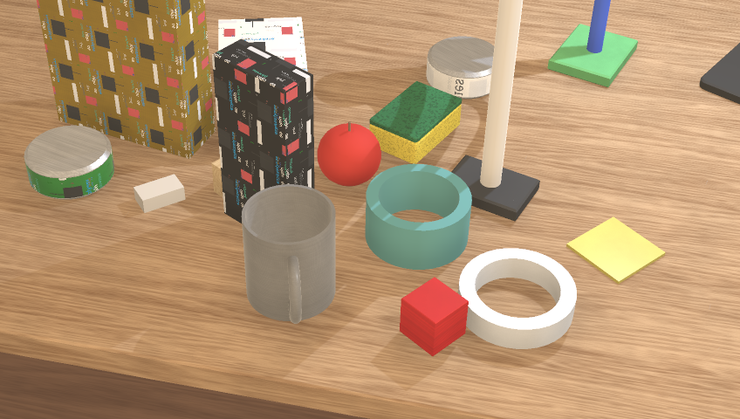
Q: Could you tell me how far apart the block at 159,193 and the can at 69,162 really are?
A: 0.093m.
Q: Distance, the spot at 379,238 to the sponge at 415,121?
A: 0.176m.
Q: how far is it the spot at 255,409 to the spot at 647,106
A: 0.901m.
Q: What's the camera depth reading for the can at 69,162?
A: 1.111m.
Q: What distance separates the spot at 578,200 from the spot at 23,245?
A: 0.541m.
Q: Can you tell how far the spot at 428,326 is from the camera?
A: 0.955m.
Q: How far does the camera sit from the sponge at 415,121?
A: 1.178m.
